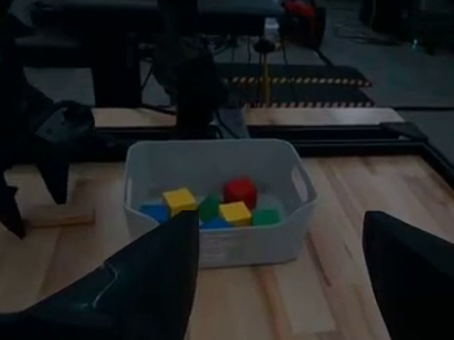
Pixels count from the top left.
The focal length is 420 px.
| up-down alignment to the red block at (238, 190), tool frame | down by 6.3 in |
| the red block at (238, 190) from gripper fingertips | 15.6 in |
